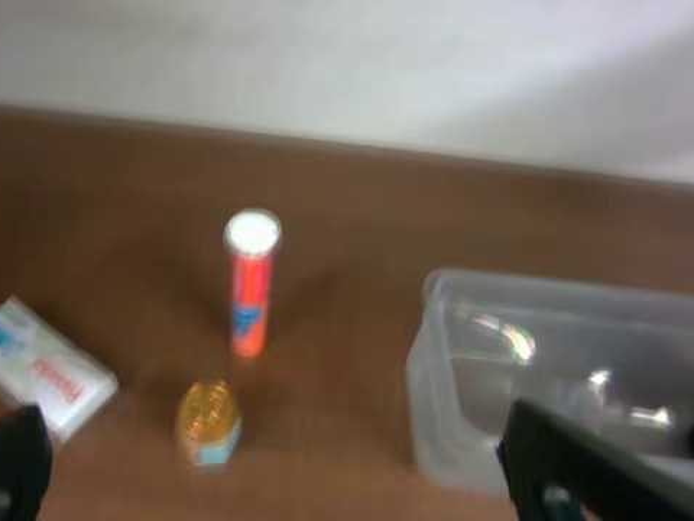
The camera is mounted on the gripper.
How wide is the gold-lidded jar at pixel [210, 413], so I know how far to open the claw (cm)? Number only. 4.2
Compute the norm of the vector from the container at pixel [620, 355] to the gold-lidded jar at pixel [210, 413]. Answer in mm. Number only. 340
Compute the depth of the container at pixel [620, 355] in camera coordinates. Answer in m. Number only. 0.388
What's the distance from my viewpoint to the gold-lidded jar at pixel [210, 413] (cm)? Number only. 31.0
